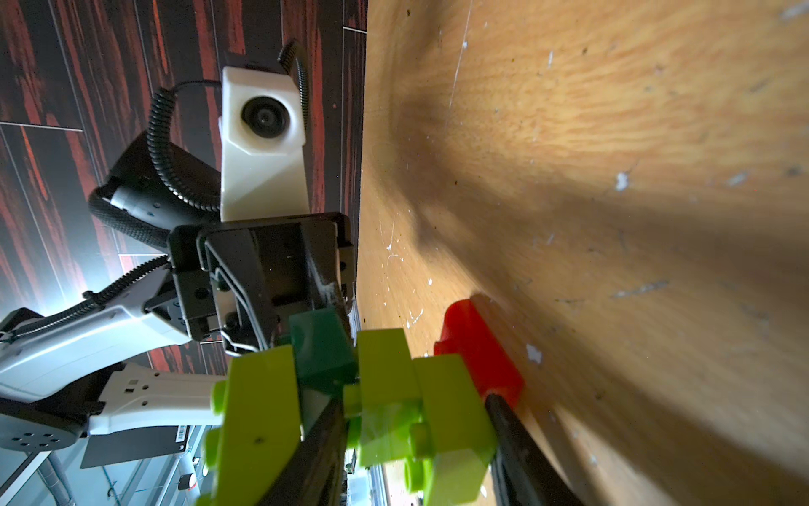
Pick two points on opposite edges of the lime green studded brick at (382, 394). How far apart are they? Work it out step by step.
Actual span ≈ 2.3 cm
Edge pixels: (345, 403), (418, 386)
Apparent span = sqrt((418 - 345)^2 + (403 - 386)^2) = 75 px
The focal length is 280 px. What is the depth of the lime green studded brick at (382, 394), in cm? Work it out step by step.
Depth = focal length * actual span / apparent span = 280 * 2.3 / 75 = 8.6 cm
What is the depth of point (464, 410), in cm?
8.6
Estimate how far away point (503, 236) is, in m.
0.108
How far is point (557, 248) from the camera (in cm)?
8.3
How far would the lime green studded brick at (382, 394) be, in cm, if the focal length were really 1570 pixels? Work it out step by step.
Depth = focal length * actual span / apparent span = 1570 * 2.3 / 75 = 48.1 cm
